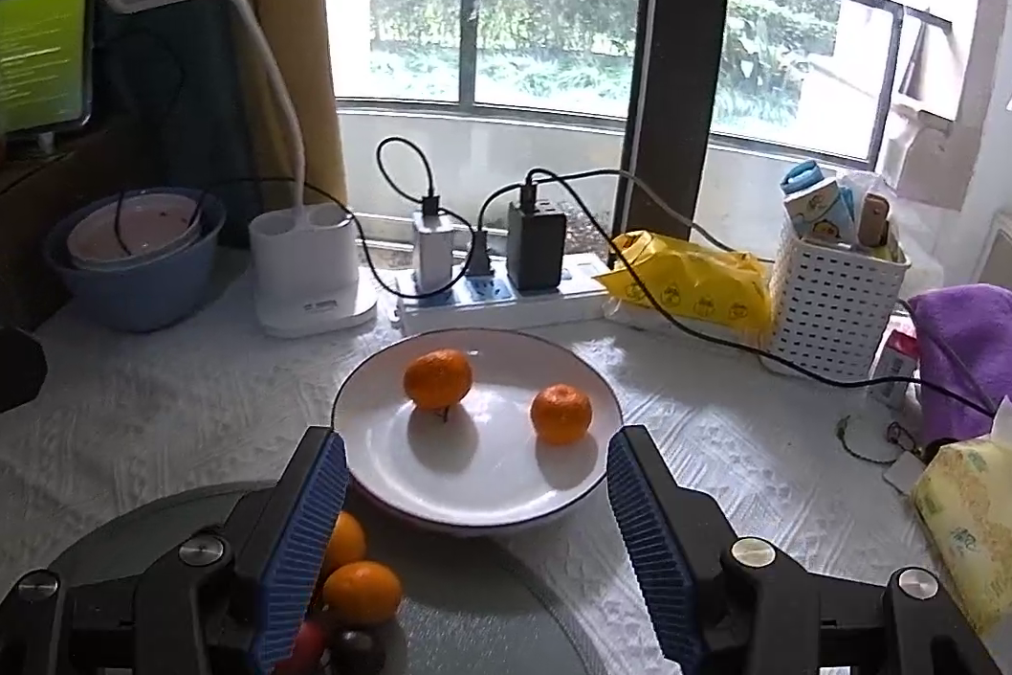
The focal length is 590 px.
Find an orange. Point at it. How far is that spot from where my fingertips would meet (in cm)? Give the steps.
Where the fingertips would meet: at (480, 444), depth ≈ 12.9 cm
Orange: at (561, 410), depth ≈ 34.7 cm
Ahead = object depth - fingertip depth = 34.7 - 12.9 = 21.8 cm
Right of the fingertips ≈ 5.1 cm
Down from the fingertips ≈ 4.1 cm
Total distance = √(ahead² + right² + down²) = √(21.8² + 5.1² + 4.1²) = 22.8 cm
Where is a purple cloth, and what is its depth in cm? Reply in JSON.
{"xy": [980, 336], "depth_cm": 33.4}
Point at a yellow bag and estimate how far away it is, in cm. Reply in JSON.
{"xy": [710, 284], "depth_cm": 43.2}
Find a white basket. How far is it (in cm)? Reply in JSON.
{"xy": [831, 298], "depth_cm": 38.2}
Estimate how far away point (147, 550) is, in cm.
26.8
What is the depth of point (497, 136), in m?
0.633
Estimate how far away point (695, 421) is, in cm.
38.4
